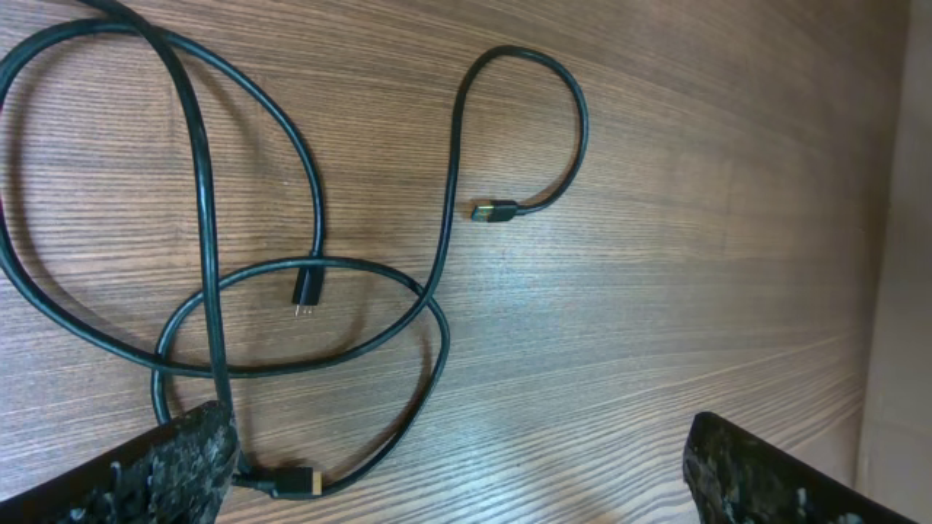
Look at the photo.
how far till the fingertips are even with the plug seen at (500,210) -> 9 inches.
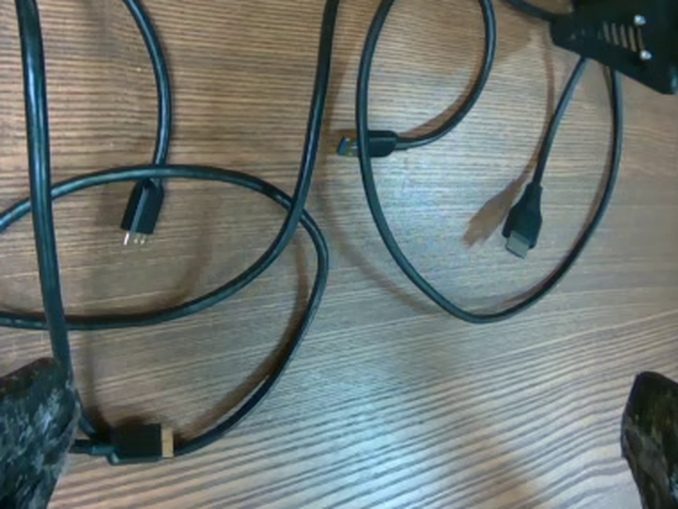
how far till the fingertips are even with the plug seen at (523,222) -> 10 inches.
